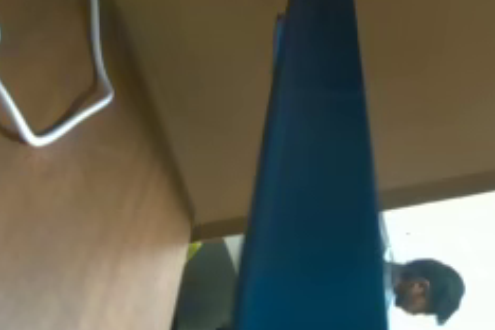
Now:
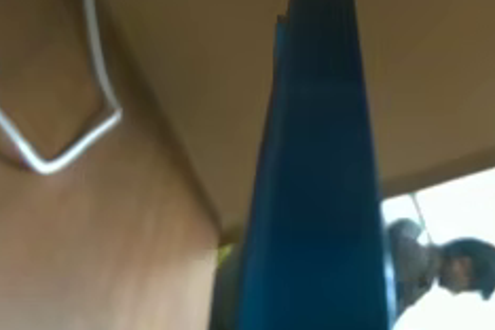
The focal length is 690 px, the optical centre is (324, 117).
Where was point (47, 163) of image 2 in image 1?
[38, 137]
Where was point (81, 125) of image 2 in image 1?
[73, 103]
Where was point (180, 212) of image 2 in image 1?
[159, 202]
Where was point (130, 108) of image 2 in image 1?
[121, 93]
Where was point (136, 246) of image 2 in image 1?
[113, 230]
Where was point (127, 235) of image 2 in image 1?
[107, 219]
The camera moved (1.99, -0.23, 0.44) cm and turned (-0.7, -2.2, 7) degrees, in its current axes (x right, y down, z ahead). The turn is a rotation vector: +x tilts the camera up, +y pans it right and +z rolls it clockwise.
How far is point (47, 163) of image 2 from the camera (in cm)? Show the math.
In image 1: (38, 137)
Lens distortion: small
With the camera's turn undone = (38, 137) rotated by (0.7, 2.2, -7) degrees = (73, 161)
Parallax in x = 73 − 47 = 26 px
Pixels from centre = 73 − 324 = -251 px
Depth = (focal length × move right − pixels from centre × move ahead) / parallax = (690 × 1.99 − (-251) × 0.44) / 26 = (1373.1 − (-110.44)) / 26 = 1483.54 / 26 = 57.1 cm
